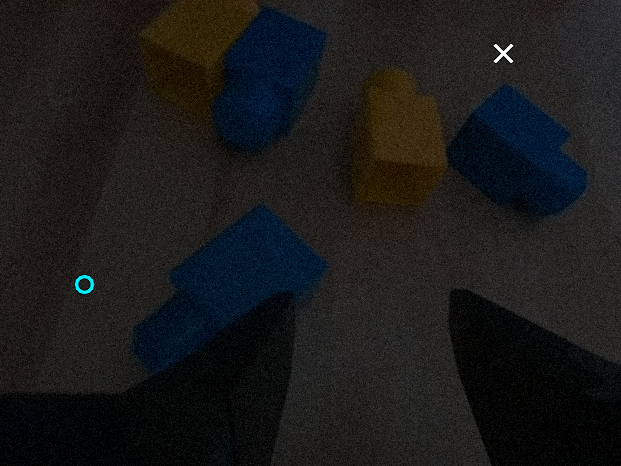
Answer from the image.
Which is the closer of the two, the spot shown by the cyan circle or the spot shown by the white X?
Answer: the spot shown by the cyan circle
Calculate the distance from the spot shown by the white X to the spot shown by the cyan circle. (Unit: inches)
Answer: roughly 10.0 inches
